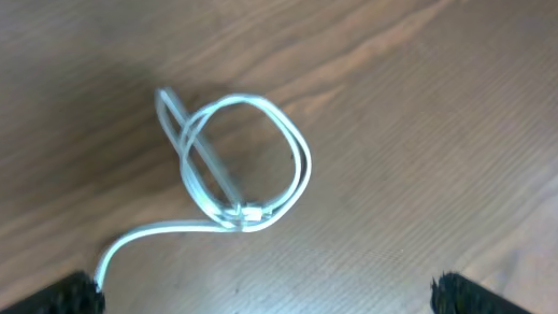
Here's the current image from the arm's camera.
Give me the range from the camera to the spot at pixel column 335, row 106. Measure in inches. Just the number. 10.5
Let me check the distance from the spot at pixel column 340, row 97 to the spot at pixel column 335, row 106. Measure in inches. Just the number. 0.3
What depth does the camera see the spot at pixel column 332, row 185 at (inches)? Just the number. 9.9
